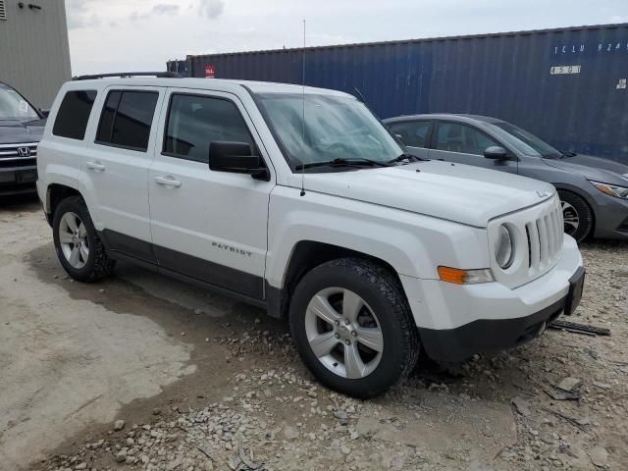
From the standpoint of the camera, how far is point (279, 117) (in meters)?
3.47

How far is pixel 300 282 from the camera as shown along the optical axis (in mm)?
3176

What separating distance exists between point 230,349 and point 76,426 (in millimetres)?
1148

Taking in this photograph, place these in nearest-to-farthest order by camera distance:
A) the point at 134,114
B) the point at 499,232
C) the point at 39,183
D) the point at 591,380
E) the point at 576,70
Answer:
the point at 499,232, the point at 591,380, the point at 134,114, the point at 39,183, the point at 576,70

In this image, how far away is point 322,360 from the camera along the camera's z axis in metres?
3.15

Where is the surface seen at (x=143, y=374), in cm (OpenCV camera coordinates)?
(-110, 89, 334)

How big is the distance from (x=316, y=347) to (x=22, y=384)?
1.84 metres

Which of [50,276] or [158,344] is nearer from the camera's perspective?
[158,344]

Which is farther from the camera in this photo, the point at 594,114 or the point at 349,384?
the point at 594,114

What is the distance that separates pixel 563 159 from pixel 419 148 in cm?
184

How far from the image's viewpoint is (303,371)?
3.40 meters

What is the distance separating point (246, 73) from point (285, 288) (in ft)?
36.4

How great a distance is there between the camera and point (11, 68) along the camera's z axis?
47.3 ft

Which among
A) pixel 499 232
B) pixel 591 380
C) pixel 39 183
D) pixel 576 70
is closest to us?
pixel 499 232

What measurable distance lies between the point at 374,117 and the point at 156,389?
2.66 meters

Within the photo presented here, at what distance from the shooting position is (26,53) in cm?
1472

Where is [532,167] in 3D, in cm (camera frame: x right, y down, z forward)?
(267, -83, 634)

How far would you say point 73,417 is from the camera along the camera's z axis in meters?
2.89

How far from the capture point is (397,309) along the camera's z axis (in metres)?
2.76

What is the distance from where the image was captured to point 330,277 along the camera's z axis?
117 inches

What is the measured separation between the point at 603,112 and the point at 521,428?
7992 mm

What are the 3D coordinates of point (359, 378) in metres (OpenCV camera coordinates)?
(0.26, 0.82, 2.99)

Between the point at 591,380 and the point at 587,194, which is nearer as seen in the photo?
the point at 591,380
